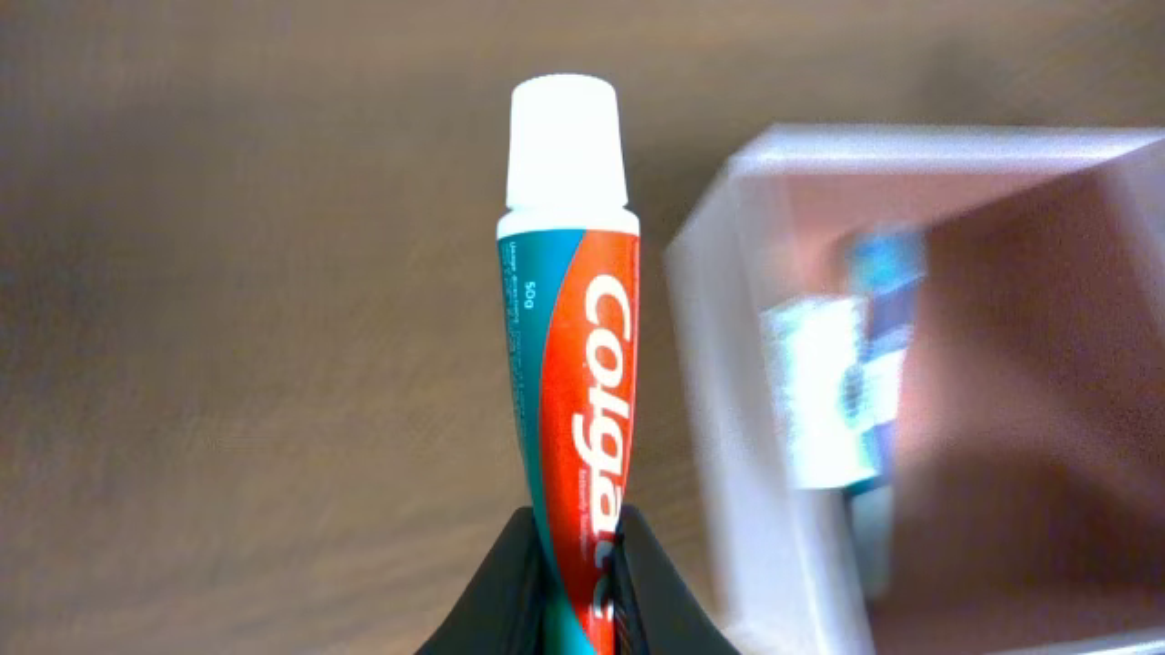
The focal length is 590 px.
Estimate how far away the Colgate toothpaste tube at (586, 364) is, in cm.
8.1
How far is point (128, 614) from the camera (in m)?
0.23
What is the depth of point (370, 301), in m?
0.27
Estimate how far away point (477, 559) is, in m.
0.25
